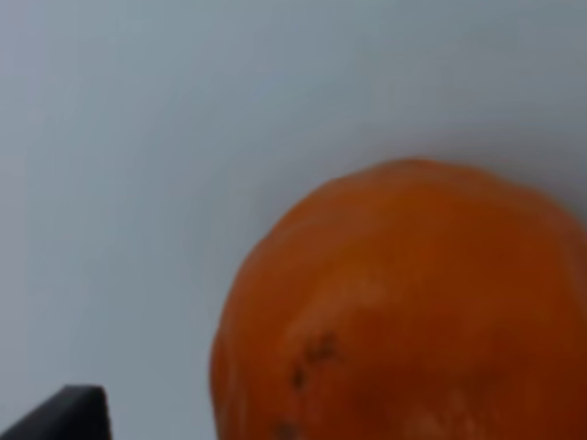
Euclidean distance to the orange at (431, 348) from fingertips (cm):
2.5
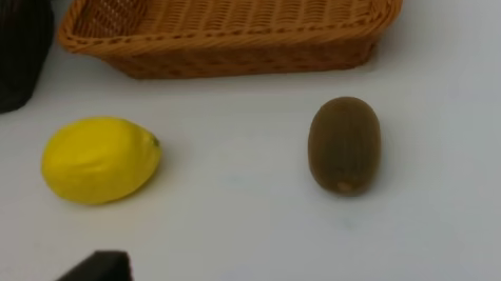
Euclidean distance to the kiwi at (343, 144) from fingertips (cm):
32.4
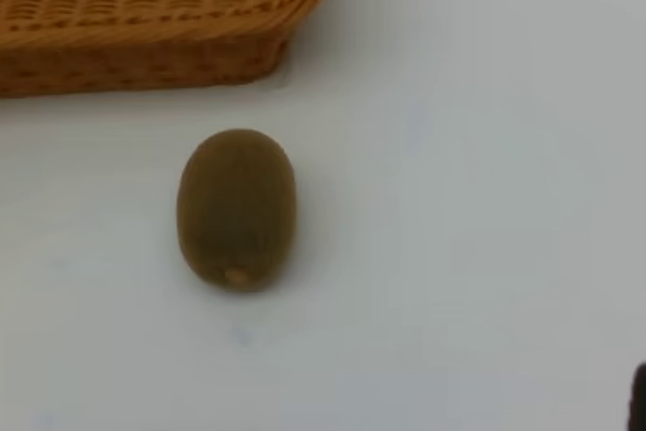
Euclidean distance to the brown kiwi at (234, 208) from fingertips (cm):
32.4
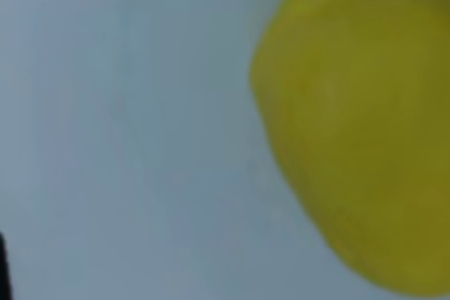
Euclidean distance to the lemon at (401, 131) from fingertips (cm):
5.2
